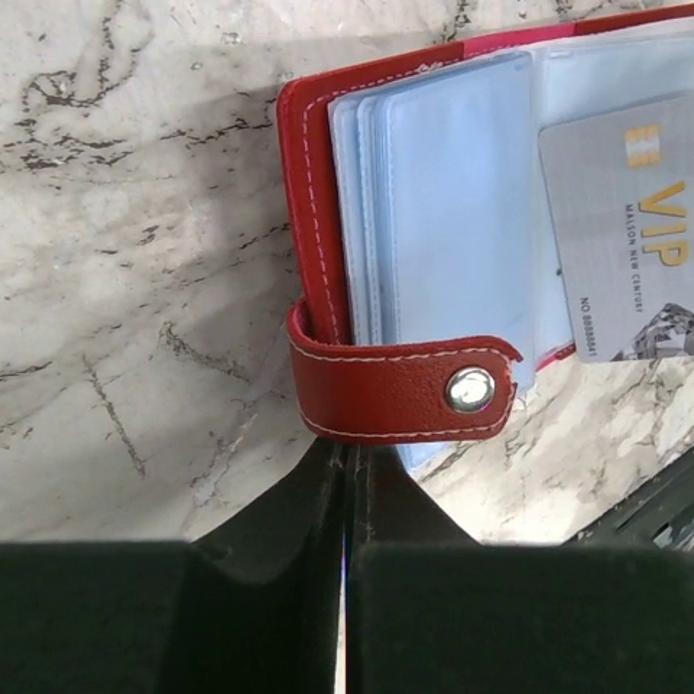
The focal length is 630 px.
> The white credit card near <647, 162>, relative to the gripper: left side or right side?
right
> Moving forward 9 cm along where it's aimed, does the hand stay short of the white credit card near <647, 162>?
No.
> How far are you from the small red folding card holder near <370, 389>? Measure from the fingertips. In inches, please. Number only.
1.4
